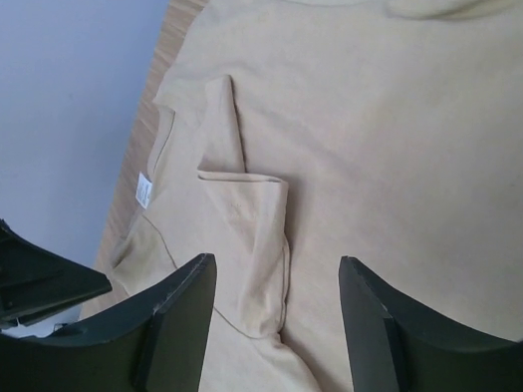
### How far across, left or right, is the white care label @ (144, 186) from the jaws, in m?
0.140 m to the left

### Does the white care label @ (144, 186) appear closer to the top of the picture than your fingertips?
yes

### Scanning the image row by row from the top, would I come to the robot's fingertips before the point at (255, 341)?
yes

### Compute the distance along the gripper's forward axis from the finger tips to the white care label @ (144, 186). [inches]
~7.9 in

